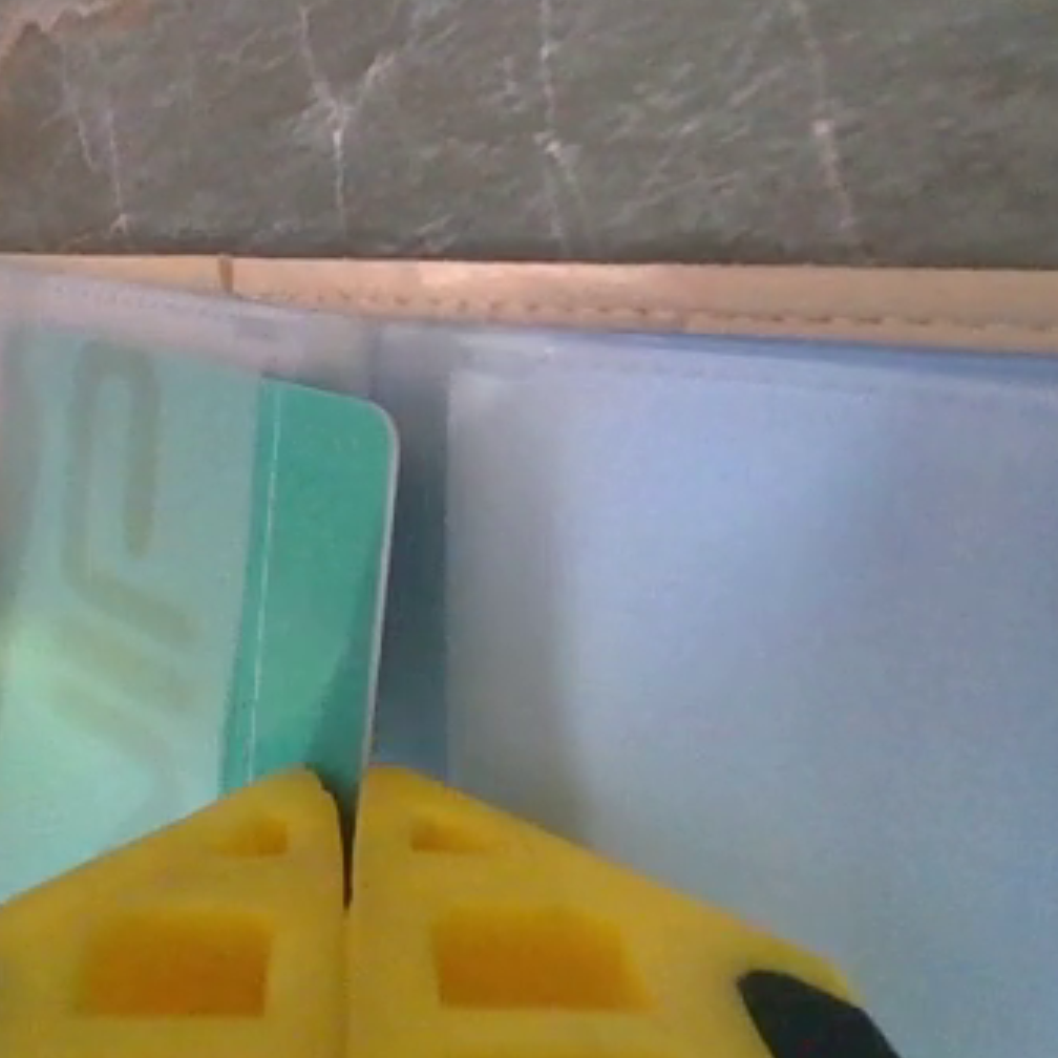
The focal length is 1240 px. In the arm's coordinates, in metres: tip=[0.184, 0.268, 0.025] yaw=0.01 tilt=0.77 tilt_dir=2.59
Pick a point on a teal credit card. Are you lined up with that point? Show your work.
Teal credit card: at (319, 543)
Spot straight below the gripper: (429, 799)
Error right in the image: about -0.006 m
Error up in the image: about 0.022 m
Image right, in the arm's axes = (cos(yaw), sin(yaw)) = (cos(0.01), sin(0.01)) = (1.000, 0.010)
Image up, in the arm's axes = (-sin(yaw), cos(yaw)) = (-0.010, 1.000)
Move = error right * image right + error up * image up = -0.006 * (1.000, 0.010) + 0.022 * (-0.010, 1.000) = (-0.006, 0.022) m
Target = tip + move = (0.184, 0.268) + (-0.006, 0.022) = (0.178, 0.290) m
Distance to move = sqrt((-0.006)^2 + 0.022^2) = 0.023 m
Lined up (within 0.02 m)? 0.023 >= 0.02, so no
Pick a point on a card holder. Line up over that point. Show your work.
Card holder: at (754, 294)
Spot straight below the gripper: (429, 799)
Error right in the image: about 0.025 m
Error up in the image: about 0.042 m
Image right, in the arm's axes = (cos(yaw), sin(yaw)) = (cos(0.01), sin(0.01)) = (1.000, 0.010)
Image up, in the arm's axes = (-sin(yaw), cos(yaw)) = (-0.010, 1.000)
Move = error right * image right + error up * image up = 0.025 * (1.000, 0.010) + 0.042 * (-0.010, 1.000) = (0.025, 0.042) m
Target = tip + move = (0.184, 0.268) + (0.025, 0.042) = (0.209, 0.310) m
Distance to move = sqrt(0.025^2 + 0.042^2) = 0.049 m
Lined up before moving (within 0.02 m)? 0.049 >= 0.02, so no
